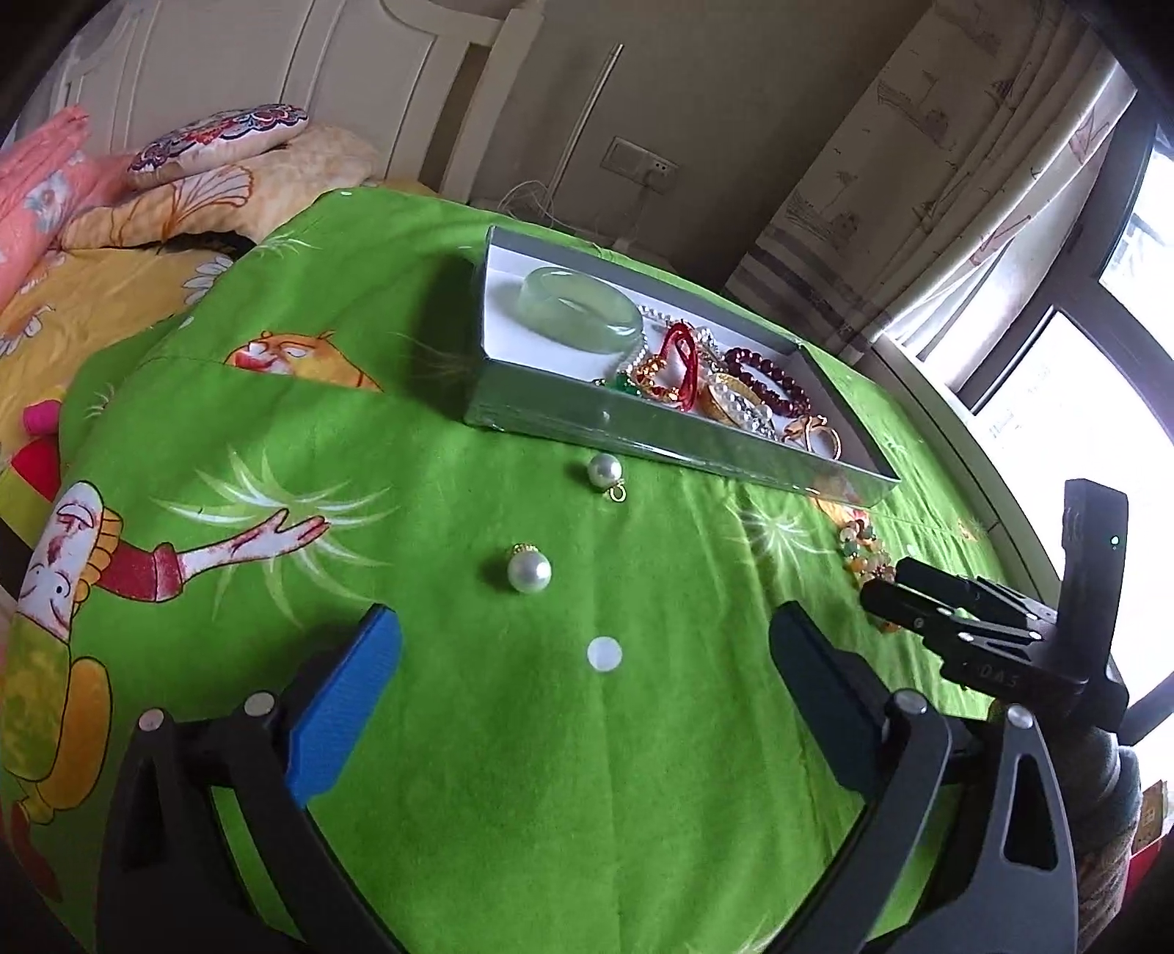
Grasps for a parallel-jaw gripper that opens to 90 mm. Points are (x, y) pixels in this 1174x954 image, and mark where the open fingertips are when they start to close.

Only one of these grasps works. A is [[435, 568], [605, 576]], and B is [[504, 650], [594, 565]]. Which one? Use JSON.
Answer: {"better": "A", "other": "slips"}

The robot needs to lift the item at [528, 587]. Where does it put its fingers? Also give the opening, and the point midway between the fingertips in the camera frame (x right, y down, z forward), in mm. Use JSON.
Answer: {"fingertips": [[479, 597], [559, 550]], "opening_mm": 35, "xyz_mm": [-20, 29, 142]}

